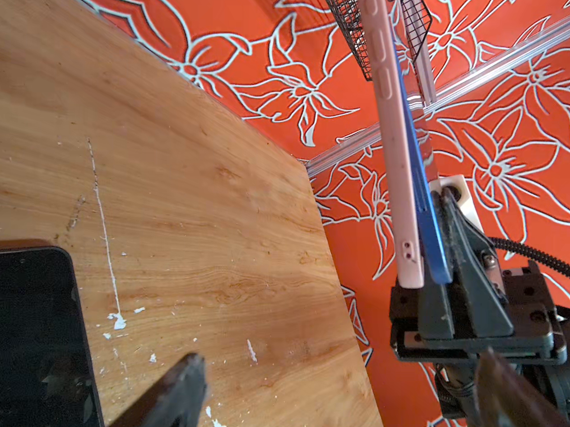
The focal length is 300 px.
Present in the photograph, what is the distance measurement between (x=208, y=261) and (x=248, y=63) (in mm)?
357

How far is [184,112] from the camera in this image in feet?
1.620

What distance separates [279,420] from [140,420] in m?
0.392

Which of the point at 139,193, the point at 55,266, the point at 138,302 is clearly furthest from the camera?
the point at 139,193

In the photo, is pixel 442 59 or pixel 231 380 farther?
pixel 442 59

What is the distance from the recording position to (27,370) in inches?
9.18

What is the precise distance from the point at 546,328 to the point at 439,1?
0.590 metres

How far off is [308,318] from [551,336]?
0.445 metres

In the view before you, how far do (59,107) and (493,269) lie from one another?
402 millimetres

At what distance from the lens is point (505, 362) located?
0.079 m

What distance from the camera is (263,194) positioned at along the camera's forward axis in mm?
605

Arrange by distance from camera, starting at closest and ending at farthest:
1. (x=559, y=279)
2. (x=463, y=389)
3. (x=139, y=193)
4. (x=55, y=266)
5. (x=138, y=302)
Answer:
1. (x=463, y=389)
2. (x=55, y=266)
3. (x=138, y=302)
4. (x=139, y=193)
5. (x=559, y=279)

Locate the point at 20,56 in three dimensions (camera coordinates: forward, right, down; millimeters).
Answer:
(317, -239, -137)

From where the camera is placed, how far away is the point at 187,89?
527 millimetres

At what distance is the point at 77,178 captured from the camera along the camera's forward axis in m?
0.316

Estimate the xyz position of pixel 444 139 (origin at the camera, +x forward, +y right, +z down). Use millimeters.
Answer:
(749, 429, -186)

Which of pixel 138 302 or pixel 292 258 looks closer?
pixel 138 302

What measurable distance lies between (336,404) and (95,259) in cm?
43.7

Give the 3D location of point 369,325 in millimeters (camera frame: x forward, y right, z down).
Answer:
(775, 223, 270)

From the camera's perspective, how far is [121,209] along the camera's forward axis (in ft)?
1.118

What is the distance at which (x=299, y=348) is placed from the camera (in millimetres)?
503

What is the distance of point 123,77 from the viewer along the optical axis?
1.362ft

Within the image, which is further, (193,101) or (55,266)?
(193,101)
